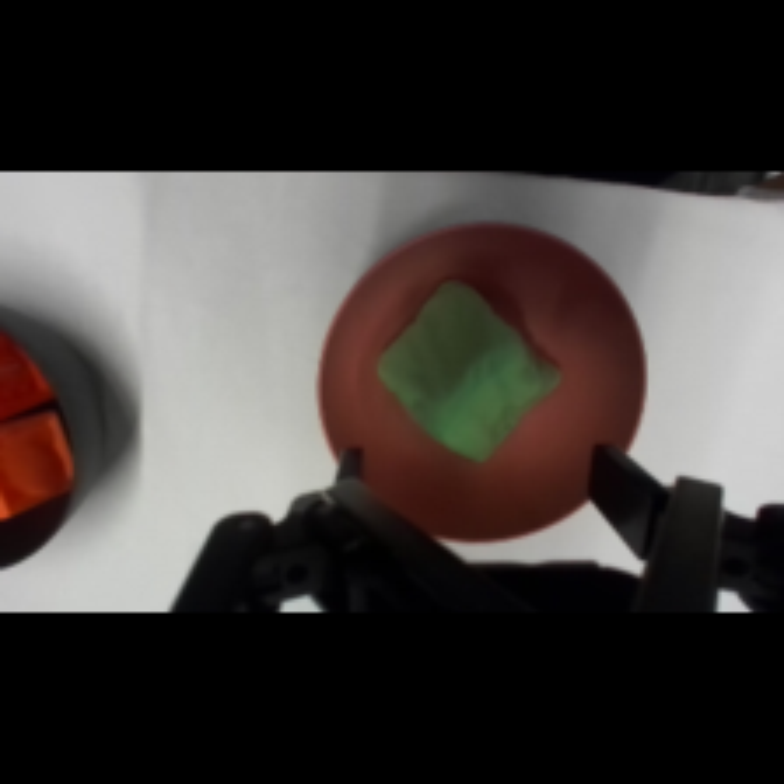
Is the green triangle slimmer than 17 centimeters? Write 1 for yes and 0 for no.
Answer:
1
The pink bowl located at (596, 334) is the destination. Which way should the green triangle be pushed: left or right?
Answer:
Right
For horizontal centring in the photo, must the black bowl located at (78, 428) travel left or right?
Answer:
Right
